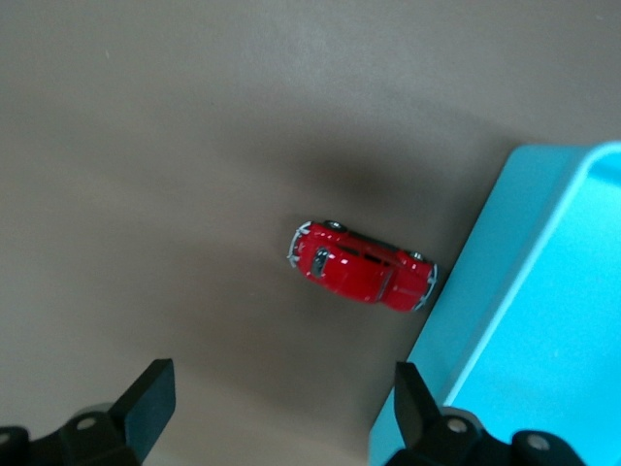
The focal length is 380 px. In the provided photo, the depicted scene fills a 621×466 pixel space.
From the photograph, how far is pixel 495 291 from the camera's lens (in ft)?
0.700

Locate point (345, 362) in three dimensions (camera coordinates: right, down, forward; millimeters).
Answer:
(30, 116, 339)

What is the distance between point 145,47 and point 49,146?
11.4 cm

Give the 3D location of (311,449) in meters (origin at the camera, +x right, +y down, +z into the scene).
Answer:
(-0.001, 0.218, 0.378)

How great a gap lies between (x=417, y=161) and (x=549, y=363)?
0.213 m

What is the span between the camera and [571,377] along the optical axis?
0.322m

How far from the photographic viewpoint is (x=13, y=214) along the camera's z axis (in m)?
0.316

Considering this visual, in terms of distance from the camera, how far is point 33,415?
39.5 cm

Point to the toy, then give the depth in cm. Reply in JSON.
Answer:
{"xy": [362, 265], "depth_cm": 26.9}

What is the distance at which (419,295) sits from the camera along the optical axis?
0.938 feet

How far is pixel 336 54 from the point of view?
0.836 ft

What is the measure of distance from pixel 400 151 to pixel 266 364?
22.2 cm

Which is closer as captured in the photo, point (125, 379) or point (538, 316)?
point (538, 316)

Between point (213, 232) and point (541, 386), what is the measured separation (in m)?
0.315

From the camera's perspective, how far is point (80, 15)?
26.0 centimetres

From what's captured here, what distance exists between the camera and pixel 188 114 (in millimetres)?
276

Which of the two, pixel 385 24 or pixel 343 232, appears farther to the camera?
pixel 343 232

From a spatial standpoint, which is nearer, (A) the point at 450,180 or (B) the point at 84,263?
(A) the point at 450,180
